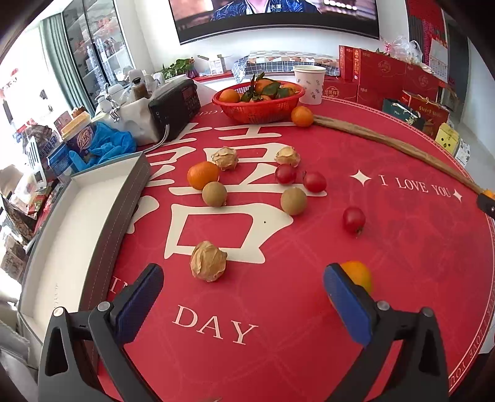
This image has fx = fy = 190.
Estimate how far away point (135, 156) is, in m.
0.239
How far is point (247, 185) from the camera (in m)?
0.212
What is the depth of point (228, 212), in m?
0.192
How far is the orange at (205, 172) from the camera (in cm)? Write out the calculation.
Physical span ~ 3.6 cm
Opposite edges: (189, 183), (216, 166)
Span in the image = sqrt((216 - 189)**2 + (183 - 166)**2) = 32 px
Depth = focal length * physical span / span in the image = 190 * 3.6 / 32 = 21.4 cm
